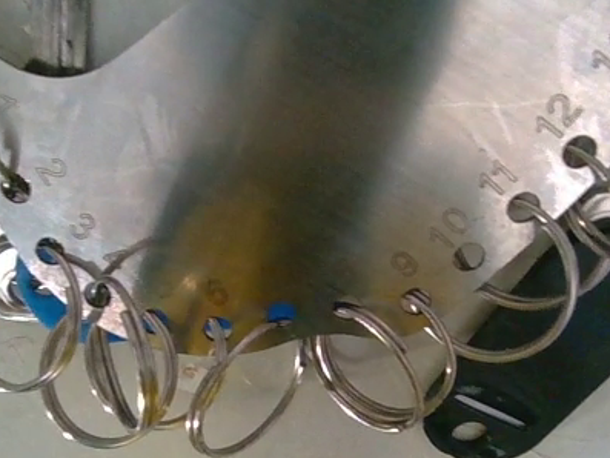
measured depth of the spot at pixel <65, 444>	11.1 centimetres.
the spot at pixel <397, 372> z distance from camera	10.1 centimetres.
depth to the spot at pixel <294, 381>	10.1 centimetres.
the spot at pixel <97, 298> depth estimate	8.7 centimetres.
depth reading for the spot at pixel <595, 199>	8.4 centimetres.
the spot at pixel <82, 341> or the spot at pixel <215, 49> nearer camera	The spot at pixel <215, 49>.
